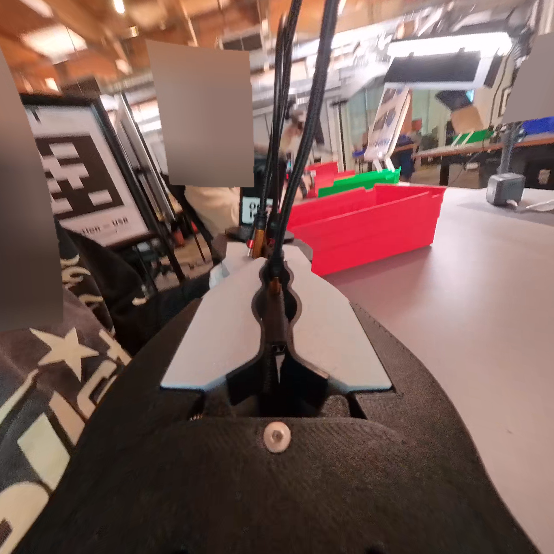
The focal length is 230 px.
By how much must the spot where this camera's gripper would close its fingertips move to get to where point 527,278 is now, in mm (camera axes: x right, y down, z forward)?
(319, 10, 151)

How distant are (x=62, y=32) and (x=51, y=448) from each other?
5.261 metres

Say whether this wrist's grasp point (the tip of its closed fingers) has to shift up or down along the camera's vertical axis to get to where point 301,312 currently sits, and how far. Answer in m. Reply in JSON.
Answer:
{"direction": "down", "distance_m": 0.022}

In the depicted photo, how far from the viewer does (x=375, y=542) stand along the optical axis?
38mm

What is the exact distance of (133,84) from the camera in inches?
149.67

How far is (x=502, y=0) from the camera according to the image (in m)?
3.498

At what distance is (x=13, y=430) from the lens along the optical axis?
0.157 m

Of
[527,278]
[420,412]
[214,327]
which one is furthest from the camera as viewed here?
[527,278]

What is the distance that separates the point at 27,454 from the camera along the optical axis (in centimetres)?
15.5

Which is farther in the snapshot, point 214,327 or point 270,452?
point 214,327

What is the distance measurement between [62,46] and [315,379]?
18.315 feet

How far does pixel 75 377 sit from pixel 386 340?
0.260m

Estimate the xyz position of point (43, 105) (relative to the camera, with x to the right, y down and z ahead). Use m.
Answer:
(-0.431, -0.317, 0.429)

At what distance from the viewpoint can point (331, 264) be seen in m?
0.413

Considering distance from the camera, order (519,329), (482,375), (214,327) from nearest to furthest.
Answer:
(214,327)
(482,375)
(519,329)

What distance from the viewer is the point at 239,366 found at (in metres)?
0.069

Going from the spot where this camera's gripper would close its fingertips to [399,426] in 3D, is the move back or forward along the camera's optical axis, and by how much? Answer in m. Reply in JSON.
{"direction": "back", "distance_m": 0.089}

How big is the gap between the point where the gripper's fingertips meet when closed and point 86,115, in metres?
0.602

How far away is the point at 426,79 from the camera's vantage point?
2.099ft

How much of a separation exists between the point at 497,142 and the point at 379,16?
3.500 metres

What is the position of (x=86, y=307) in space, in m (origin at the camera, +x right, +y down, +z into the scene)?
(-0.223, 0.035, 0.273)

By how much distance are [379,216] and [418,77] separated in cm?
57.8

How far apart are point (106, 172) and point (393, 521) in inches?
26.29

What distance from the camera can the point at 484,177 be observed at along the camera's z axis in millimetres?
2379

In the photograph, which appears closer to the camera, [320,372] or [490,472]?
[320,372]

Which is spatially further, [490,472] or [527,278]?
[527,278]

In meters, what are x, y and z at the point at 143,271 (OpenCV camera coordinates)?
(-1.131, -0.048, 1.974)
